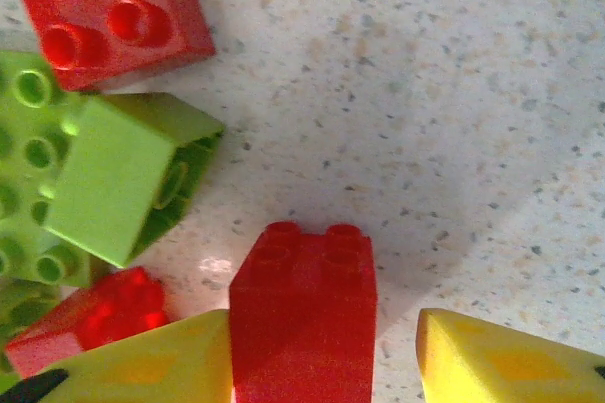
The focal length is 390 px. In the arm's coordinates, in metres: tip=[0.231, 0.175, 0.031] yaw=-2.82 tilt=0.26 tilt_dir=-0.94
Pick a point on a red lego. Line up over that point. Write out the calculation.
Red lego: pixel (303, 330)
Spot straight below the gripper: (327, 329)
Gap right in the image ~ -0.004 m
Gap up in the image ~ 0.007 m
Image right, in the arm's axes = (cos(yaw), sin(yaw)) = (cos(-2.82), sin(-2.82)) = (-0.949, -0.316)
Image up, in the arm's axes = (-sin(yaw), cos(yaw)) = (0.316, -0.949)
Move = gap right * image right + gap up * image up = -0.004 * (-0.949, -0.316) + 0.007 * (0.316, -0.949) = (0.006, -0.005) m
Goal = tip + move = (0.231, 0.175) + (0.006, -0.005) = (0.237, 0.170) m
Length of the move = sqrt(0.006**2 + (-0.005)**2) = 0.008 m
Lined up already (within 0.02 m)? 0.008 < 0.02, so yes
